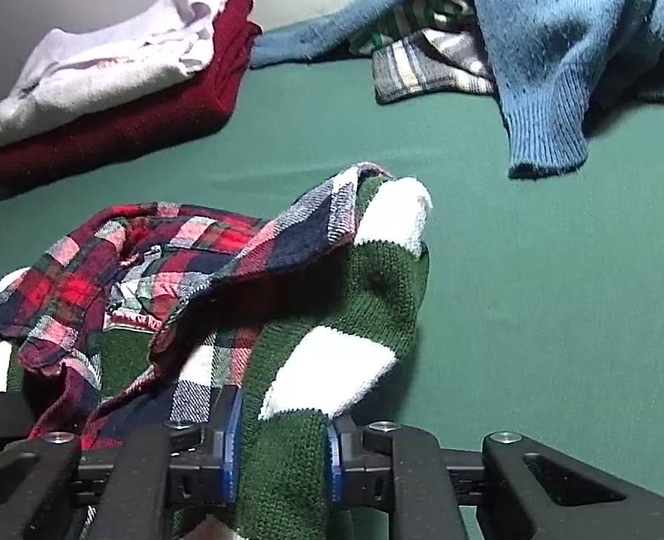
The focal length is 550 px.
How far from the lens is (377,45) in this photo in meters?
0.448

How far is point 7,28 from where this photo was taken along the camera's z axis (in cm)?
60.1

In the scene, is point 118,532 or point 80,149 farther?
point 80,149

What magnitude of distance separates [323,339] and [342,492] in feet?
0.156

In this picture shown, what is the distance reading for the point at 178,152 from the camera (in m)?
0.457

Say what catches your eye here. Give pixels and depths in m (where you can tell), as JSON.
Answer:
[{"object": "red plaid shirt", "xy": [150, 264]}, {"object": "blue sweater", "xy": [583, 3], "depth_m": 0.280}, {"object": "green tabletop", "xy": [620, 301], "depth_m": 0.236}]

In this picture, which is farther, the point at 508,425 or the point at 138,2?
the point at 138,2

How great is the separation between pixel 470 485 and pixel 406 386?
153 millimetres

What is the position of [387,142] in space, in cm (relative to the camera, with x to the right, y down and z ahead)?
(3.9, -8.7, 37.3)

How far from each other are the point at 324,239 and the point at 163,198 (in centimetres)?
31.5

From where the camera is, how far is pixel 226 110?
0.468 meters

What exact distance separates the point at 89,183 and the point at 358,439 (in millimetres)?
448

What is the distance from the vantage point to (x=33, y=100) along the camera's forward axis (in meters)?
0.444

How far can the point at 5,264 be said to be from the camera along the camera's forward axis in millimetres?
433

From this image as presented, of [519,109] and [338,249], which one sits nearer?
[338,249]

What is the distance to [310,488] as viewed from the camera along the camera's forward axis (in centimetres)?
11.0

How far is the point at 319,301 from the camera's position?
0.461 feet

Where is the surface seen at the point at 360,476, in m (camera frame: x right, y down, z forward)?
(0.006, 0.037, 0.095)
